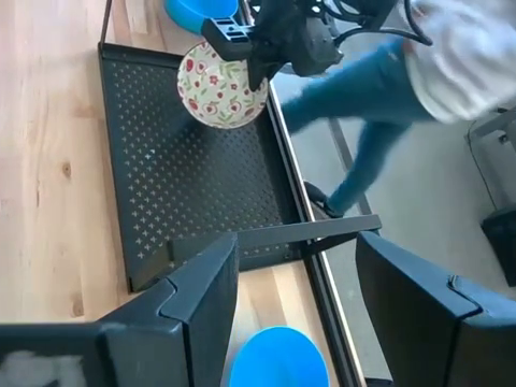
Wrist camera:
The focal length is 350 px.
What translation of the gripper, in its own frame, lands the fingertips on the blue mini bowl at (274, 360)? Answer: Left 0.9 cm / down 25.8 cm / forward 20.4 cm
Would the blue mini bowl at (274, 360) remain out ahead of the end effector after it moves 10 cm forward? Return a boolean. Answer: True
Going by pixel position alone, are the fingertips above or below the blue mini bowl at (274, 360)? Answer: Above
